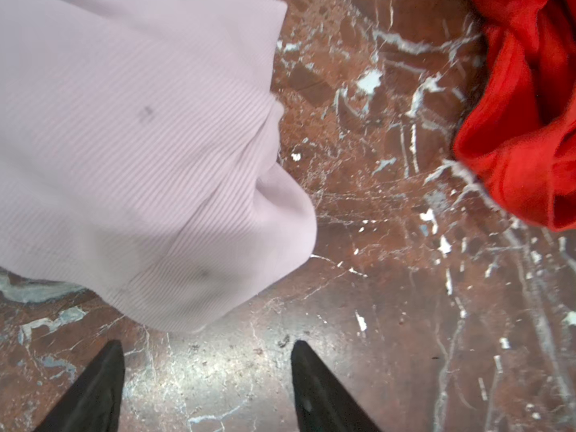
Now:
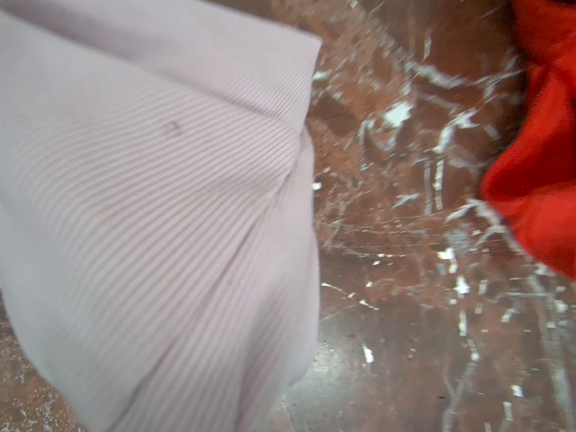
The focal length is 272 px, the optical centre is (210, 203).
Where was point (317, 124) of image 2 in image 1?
[292, 95]
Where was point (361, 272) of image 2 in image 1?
[348, 240]
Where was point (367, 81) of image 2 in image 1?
[337, 50]
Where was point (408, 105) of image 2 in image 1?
[378, 72]
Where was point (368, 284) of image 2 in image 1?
[355, 252]
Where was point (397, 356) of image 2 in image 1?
[389, 321]
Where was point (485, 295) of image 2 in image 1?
[466, 253]
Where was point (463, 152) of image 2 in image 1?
[433, 116]
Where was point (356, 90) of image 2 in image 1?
[328, 60]
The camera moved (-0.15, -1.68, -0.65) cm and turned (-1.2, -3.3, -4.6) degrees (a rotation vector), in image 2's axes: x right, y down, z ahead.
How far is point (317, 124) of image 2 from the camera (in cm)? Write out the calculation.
Match in image 1: (292, 95)
Lens distortion: small, but non-square pixels can throw off triangulation
Depth: about 18.8 cm
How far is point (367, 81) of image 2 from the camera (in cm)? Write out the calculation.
Match in image 1: (337, 50)
Lens distortion: small, but non-square pixels can throw off triangulation
Depth: about 19.2 cm
